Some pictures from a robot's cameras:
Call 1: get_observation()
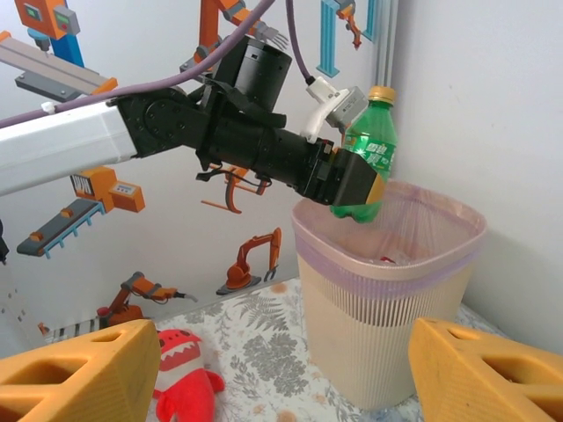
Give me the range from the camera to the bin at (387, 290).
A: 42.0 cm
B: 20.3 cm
A
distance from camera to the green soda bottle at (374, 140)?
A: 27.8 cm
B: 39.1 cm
B
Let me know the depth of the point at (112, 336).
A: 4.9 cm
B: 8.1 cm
B
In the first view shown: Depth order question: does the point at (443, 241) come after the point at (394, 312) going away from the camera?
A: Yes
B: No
A
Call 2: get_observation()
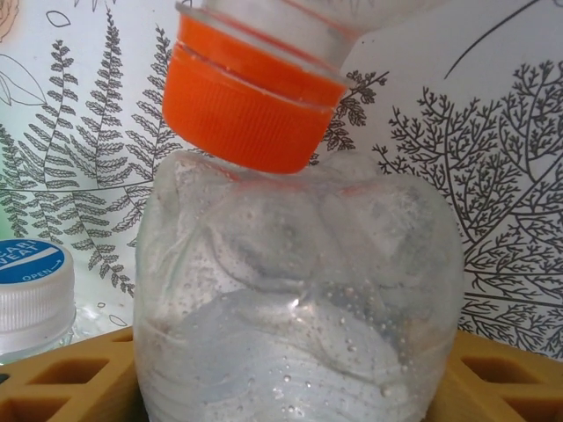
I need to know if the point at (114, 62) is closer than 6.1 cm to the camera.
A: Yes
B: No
B
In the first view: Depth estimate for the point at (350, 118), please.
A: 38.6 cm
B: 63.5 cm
A
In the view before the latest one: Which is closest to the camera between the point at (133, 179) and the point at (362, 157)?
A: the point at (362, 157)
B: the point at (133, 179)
A
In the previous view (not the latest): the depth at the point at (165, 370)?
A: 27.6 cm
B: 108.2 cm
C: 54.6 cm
C
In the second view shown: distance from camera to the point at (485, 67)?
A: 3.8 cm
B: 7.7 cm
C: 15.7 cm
B
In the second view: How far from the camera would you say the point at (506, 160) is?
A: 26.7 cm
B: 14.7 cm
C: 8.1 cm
C
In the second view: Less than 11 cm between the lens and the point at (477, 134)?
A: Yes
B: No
A
